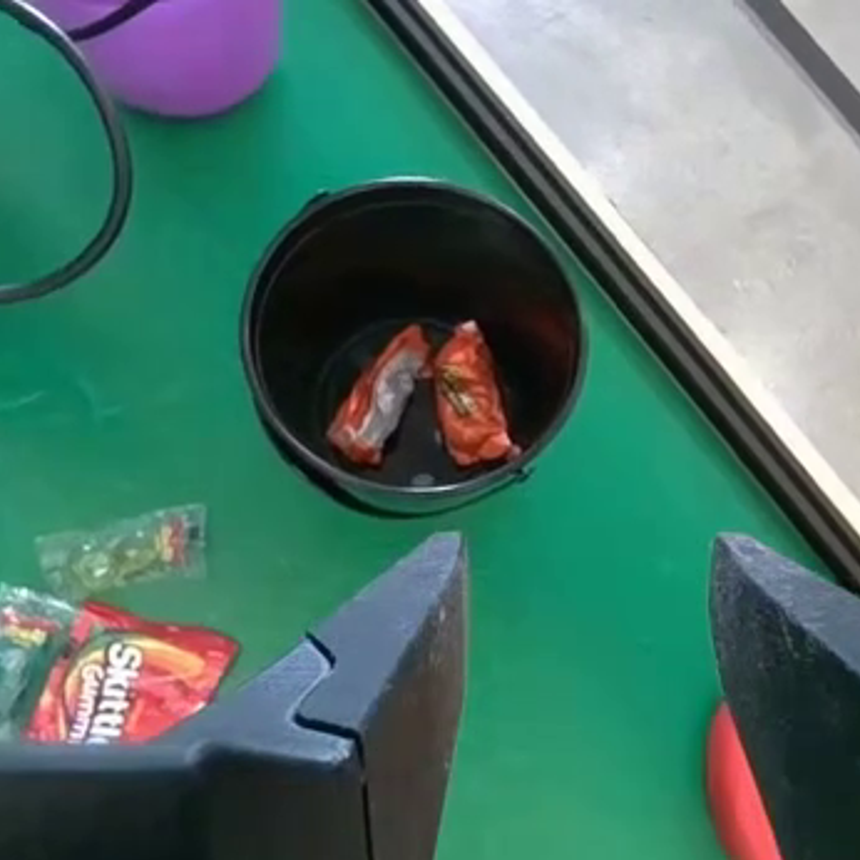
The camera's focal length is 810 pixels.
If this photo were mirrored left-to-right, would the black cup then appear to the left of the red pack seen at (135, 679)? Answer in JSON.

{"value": "yes"}

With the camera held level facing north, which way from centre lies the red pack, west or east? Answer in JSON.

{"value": "west"}

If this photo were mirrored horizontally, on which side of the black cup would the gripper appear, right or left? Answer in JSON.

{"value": "left"}

